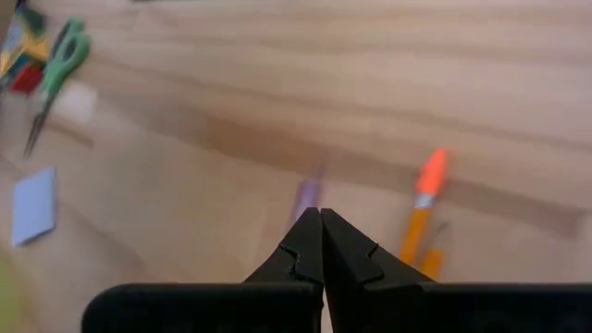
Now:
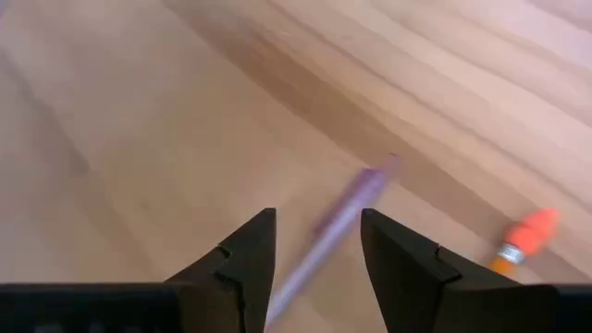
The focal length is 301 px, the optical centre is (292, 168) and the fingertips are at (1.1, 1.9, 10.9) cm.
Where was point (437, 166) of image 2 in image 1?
[352, 152]
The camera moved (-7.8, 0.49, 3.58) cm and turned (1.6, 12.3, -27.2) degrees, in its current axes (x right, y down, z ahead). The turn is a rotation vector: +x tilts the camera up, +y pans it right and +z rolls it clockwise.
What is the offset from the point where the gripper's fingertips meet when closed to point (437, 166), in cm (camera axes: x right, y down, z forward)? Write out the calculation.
Same point in image 1: (352, 152)
Lens distortion: small
With the camera's turn undone = (352, 152) rotated by (-1.6, -12.3, 27.2) degrees = (288, 174)
Disparity in x = 288 - 437 = -149 px
Pixels from centre = 288 - 292 = -4 px
Depth = (focal length * move right - pixels from centre * move ahead) / disparity = (301 * (-7.8) - (-4) * 3.58) / (-149) = (-2347.8 - (-14.32)) / (-149) = -2333.48 / (-149) = 15.7 cm
Right of the camera = (x - centre x) * depth / focal length = (437 - 292) * 15.7 / 301 = 7.6 cm
Down from the camera = (y - centre y) * depth / focal length = (166 - 168) * 15.7 / 301 = -0.1 cm
From the fingertips = (right, down, depth) - fingertips = (7.6, -0.1, 15.7) - (1.1, 1.9, 10.9) = (6.5, -2.0, 4.8) cm
Is that point where the fingertips would close? no
